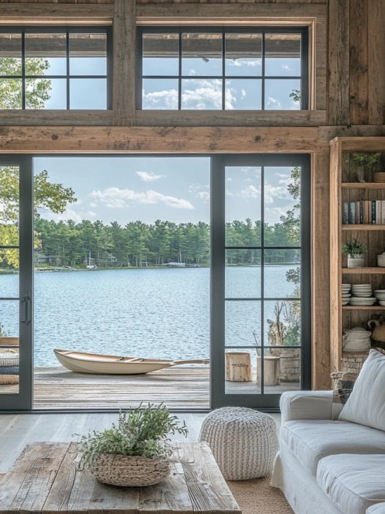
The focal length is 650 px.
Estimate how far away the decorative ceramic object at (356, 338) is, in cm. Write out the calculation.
Endpoints: (342, 340), (370, 340)
Real size ~ 25.3 cm
Size in the image = 370 - 342 = 28 px
Distance = focal length * real size / size in the image = 650 * 25.3 / 28 = 587.3 cm
